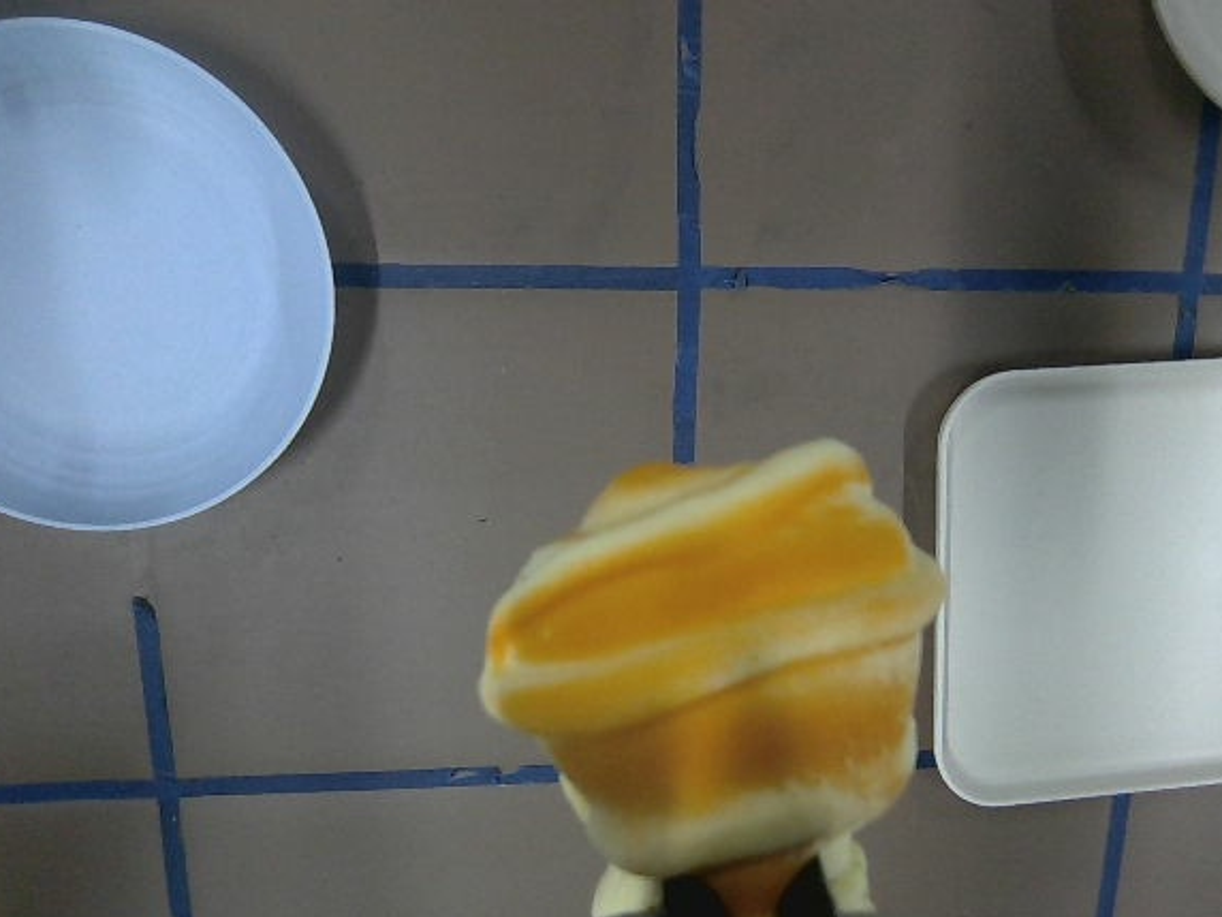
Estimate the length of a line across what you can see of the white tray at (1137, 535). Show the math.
Real size ≈ 22.3 cm
Edges: (1137, 366), (1137, 789)
Size in pixels = 789 - 366 = 423 px
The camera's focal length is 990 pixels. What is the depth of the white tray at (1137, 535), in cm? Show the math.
Distance from the camera = focal length · real size / size in pixels = 990 · 22.3 / 423 = 52.2 cm
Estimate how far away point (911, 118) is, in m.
0.431
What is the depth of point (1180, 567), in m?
0.493
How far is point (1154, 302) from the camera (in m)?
0.461
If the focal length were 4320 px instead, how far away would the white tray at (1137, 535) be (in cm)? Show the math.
Distance from the camera = focal length · real size / size in pixels = 4320 · 22.3 / 423 = 227.7 cm
